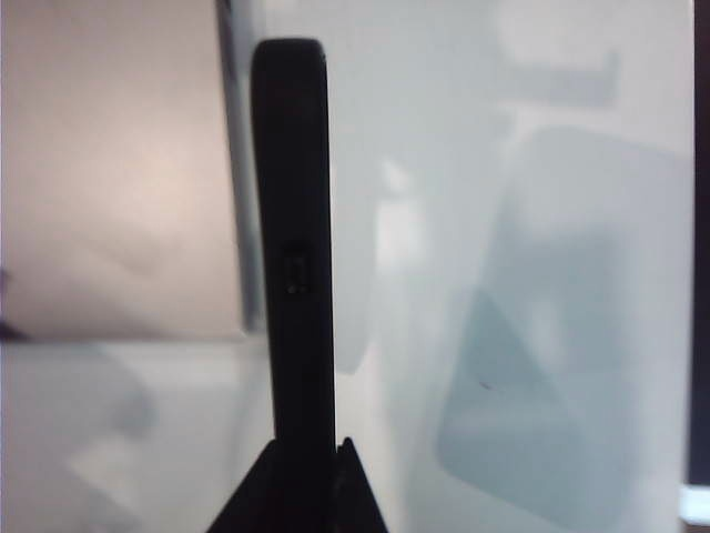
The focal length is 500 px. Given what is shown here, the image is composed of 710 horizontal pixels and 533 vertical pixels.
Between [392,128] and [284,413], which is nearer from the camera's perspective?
[284,413]

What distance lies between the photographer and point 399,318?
240mm

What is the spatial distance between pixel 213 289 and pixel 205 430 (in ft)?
0.27

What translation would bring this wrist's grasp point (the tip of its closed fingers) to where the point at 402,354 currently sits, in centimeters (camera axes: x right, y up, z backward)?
(2.8, -0.6, -14.6)

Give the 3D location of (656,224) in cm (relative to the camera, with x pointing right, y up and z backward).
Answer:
(12.4, 1.7, -21.3)

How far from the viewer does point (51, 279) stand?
0.830ft

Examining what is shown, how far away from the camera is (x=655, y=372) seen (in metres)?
0.22

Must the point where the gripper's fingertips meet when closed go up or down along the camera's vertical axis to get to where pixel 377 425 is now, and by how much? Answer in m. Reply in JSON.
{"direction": "down", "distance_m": 0.042}

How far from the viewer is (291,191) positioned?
71 mm

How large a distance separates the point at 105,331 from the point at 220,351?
0.182 ft

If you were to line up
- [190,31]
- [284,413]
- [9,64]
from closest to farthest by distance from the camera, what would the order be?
1. [284,413]
2. [190,31]
3. [9,64]

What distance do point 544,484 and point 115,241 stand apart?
0.23 m

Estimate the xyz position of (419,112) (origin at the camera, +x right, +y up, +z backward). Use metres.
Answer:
(0.026, 0.069, -0.229)

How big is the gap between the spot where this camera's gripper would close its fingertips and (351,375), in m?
0.15

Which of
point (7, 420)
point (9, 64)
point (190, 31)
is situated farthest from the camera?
point (7, 420)

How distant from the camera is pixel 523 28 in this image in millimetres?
216

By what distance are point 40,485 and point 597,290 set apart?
0.32 m

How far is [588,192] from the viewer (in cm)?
21.7

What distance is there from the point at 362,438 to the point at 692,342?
6.08 inches

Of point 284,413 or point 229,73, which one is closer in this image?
point 284,413

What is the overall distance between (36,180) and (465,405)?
0.772ft

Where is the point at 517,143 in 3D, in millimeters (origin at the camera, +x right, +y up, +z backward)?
(68, 53, -222)

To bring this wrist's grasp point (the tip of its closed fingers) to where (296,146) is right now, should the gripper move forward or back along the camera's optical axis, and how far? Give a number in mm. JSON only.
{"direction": "back", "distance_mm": 27}

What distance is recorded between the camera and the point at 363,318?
24.4 centimetres

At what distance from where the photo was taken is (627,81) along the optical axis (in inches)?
8.27

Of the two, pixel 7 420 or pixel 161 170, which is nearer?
pixel 161 170

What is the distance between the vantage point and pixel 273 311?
0.08 meters
